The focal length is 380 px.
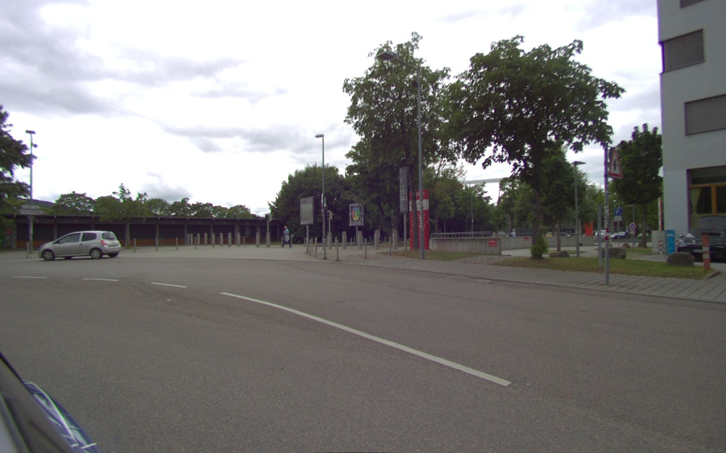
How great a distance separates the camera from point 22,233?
36.8 meters

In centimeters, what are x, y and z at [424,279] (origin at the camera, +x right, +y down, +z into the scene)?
(184, 143, 1026)

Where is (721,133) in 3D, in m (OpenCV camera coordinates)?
(19.87, -4.85, 20.57)

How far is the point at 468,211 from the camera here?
71685 mm

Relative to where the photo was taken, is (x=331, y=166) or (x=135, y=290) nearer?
(x=135, y=290)

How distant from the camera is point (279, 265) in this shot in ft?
46.7

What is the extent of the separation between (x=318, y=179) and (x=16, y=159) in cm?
2951

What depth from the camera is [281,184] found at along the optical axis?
52038 millimetres

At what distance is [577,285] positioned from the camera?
8.60 meters

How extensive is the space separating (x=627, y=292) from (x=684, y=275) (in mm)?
2984

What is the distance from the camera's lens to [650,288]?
7.75m

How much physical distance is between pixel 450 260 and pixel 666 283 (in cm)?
742

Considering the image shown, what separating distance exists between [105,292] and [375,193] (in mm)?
26254

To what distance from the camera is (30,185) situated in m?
35.8

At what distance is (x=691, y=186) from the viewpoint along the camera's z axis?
858 inches

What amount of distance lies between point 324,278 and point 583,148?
985 cm

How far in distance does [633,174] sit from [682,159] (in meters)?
9.21

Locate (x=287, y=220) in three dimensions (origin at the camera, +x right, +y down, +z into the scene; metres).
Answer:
(-10.27, -0.69, 55.60)

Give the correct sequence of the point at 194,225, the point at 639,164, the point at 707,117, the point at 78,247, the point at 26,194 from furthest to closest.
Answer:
the point at 194,225 > the point at 26,194 > the point at 639,164 > the point at 707,117 > the point at 78,247

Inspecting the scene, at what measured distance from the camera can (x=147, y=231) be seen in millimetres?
43450

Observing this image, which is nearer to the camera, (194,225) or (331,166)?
(194,225)

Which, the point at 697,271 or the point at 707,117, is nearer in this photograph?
the point at 697,271

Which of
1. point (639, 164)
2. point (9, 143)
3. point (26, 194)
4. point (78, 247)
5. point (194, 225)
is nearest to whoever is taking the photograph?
point (78, 247)
